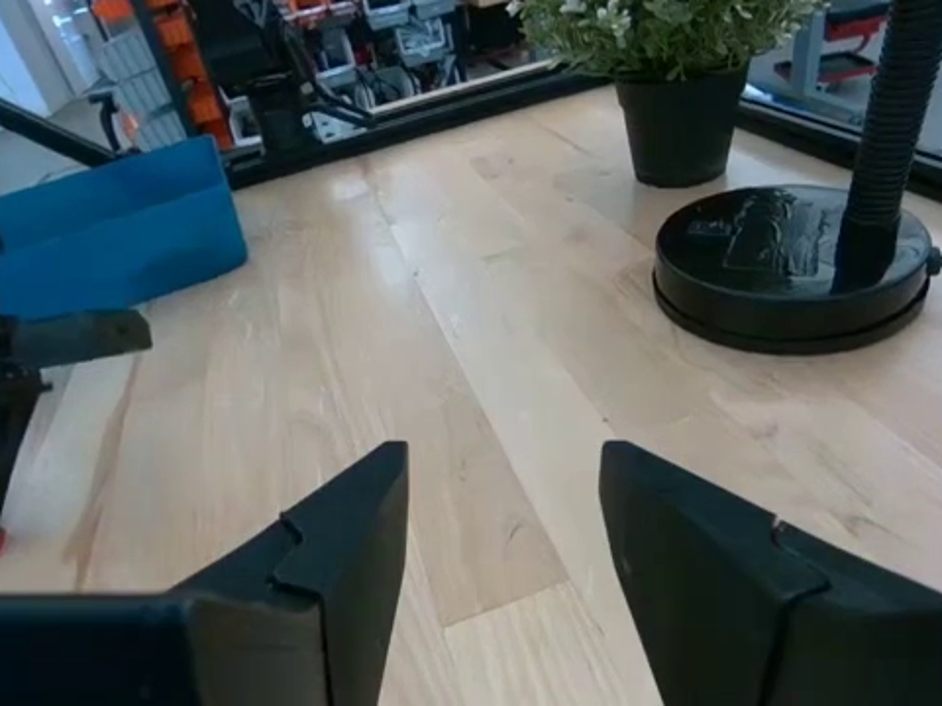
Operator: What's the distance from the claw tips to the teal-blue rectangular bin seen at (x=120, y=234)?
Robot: About 42.1 cm
